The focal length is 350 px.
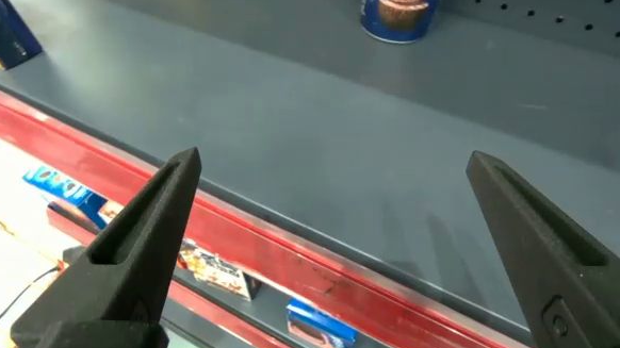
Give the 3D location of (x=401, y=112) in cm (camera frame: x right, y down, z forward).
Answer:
(7.9, -5.3, 29.9)

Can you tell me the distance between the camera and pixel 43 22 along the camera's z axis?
357 millimetres

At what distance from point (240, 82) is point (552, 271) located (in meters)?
0.281

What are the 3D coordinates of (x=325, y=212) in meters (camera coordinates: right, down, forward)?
(0.011, 0.026, 0.238)

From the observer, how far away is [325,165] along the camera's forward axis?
0.856 ft

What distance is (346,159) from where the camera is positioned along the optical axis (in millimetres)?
266

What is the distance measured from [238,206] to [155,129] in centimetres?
9.7

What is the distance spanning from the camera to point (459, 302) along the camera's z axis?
20.7 centimetres

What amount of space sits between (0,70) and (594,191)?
50.5 cm

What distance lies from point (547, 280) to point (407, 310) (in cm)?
13.9

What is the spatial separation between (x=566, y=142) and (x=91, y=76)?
41.7 centimetres

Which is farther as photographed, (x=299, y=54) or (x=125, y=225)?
(x=299, y=54)

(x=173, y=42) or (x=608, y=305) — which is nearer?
(x=608, y=305)

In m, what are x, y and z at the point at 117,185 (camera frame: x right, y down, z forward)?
(-0.153, 0.009, 0.276)

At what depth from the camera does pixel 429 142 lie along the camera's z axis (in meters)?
0.281

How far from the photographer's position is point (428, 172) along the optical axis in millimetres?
263

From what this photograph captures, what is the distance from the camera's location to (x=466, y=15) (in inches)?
15.07

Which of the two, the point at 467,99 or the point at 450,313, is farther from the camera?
the point at 467,99

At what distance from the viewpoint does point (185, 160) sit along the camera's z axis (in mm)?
111

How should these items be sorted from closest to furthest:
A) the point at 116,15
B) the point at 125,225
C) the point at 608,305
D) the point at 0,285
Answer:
the point at 608,305
the point at 125,225
the point at 116,15
the point at 0,285

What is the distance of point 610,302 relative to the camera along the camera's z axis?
6.7 centimetres

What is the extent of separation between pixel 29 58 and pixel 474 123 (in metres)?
0.399

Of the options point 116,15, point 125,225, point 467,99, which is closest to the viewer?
point 125,225
